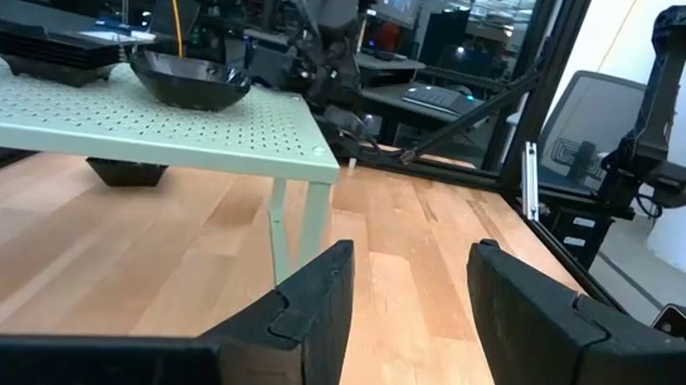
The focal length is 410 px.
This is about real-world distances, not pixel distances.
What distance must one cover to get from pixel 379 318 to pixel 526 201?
463 millimetres

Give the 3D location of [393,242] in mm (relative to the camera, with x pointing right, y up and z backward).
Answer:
(62, -61, -500)

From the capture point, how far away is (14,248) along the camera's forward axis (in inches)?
14.04

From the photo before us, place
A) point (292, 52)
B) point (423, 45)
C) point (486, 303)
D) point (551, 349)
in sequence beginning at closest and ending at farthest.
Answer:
point (551, 349), point (486, 303), point (292, 52), point (423, 45)

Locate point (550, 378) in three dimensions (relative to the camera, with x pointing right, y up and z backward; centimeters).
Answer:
(3.3, -2.9, -6.3)

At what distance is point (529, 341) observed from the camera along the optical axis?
2.73 inches

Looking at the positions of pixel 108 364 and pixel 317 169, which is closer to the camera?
pixel 108 364

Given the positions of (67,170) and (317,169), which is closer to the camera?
(317,169)

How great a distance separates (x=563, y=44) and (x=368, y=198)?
0.44m

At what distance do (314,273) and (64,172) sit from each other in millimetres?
522

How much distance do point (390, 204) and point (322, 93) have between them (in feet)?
0.71

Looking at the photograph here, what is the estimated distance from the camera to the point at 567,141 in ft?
6.90

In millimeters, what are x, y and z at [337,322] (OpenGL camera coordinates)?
(-1, -26, -83)

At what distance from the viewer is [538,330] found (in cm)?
6.6

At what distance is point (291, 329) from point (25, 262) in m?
0.38

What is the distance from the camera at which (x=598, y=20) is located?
2.55 m

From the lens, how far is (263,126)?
30.3 centimetres

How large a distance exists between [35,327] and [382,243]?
1.084 ft

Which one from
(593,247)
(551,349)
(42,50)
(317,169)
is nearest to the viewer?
(551,349)

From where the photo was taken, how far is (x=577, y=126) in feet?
6.85

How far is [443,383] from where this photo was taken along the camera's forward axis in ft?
1.00

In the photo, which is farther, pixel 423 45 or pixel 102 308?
pixel 423 45

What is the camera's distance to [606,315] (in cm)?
6.3
